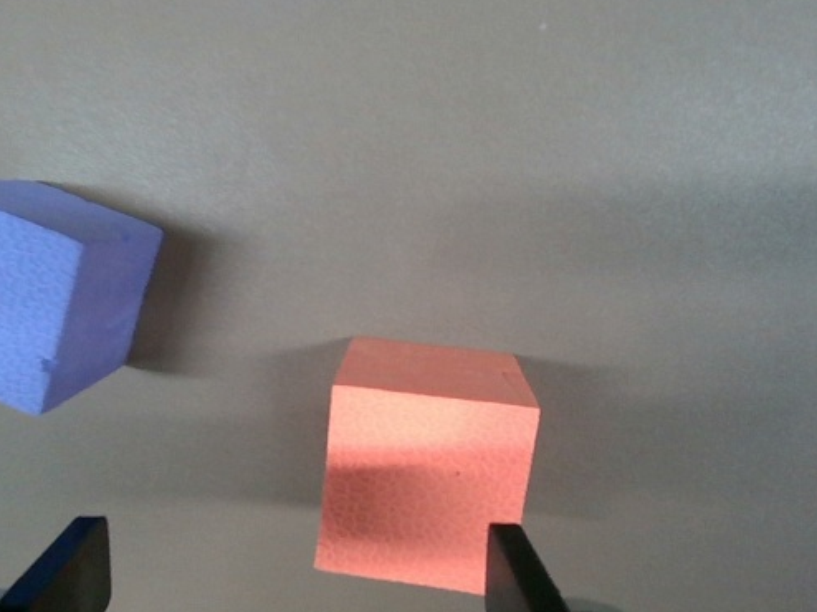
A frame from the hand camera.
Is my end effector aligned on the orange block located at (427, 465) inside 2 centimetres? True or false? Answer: false
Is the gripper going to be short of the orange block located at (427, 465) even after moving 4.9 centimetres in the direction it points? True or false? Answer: false
